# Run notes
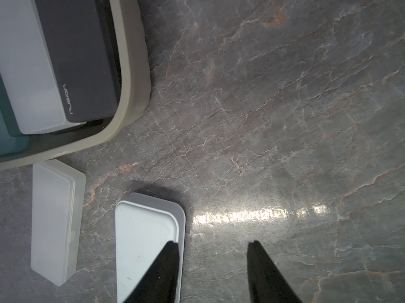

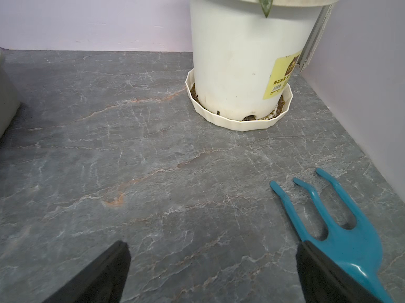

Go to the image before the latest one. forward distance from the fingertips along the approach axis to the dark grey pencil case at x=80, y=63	11.6 centimeters.
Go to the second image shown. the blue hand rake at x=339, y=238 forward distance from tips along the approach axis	4.6 centimeters.
